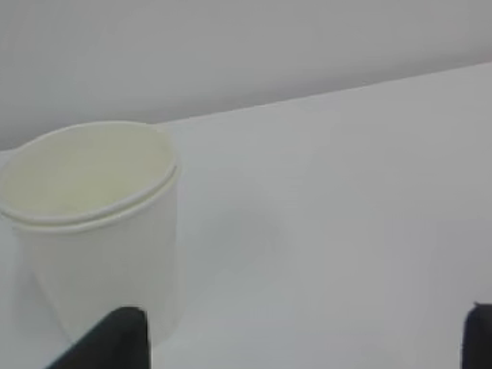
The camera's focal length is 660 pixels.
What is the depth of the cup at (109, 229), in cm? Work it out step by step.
True size: about 6.0 cm
Edges: (14, 227), (174, 232)
Apparent size = sqrt((174 - 14)^2 + (232 - 227)^2) = 160 px
Depth = focal length * true size / apparent size = 660 * 6.0 / 160 = 24.8 cm
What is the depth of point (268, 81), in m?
0.500
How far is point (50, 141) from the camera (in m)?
0.284
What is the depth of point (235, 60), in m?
0.483
